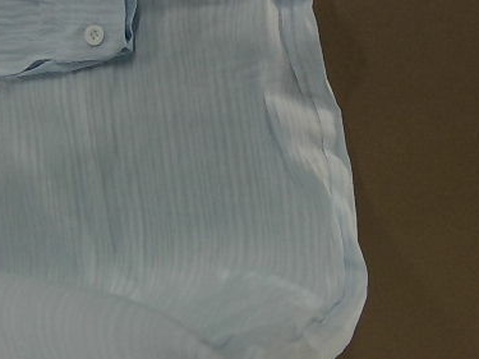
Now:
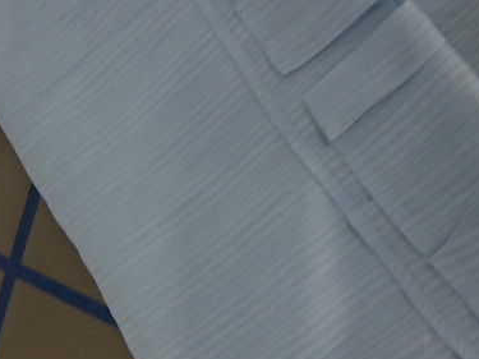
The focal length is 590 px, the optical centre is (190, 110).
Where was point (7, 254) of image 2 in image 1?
out of view
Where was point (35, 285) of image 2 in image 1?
out of view
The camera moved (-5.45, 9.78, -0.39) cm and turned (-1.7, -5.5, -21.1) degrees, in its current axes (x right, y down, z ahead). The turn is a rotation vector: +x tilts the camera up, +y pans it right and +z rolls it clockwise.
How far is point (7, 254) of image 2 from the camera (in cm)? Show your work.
Same point in image 1: out of view, so can't triangulate
Depth by eye ≈ 39.8 cm
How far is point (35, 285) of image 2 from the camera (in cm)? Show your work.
Same point in image 1: out of view, so can't triangulate
Depth by eye ≈ 38.7 cm
